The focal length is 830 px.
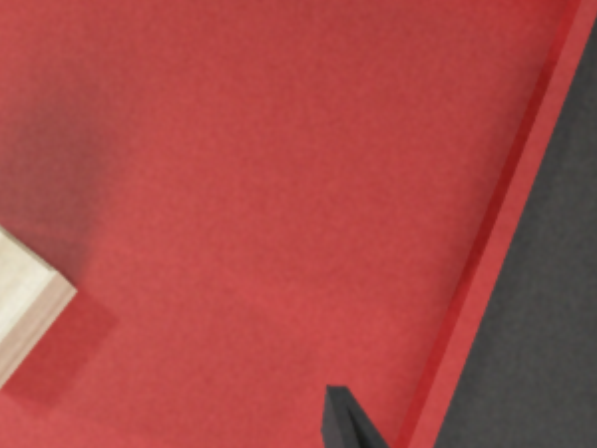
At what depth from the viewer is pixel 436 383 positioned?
0.191 meters

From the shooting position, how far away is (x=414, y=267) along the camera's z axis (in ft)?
0.696

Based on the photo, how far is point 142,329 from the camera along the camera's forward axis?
20.2 cm

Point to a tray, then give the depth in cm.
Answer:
[128,116], 21.4 cm

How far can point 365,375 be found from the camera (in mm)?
205

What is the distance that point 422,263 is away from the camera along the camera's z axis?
0.212 metres

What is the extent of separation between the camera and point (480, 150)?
0.221m
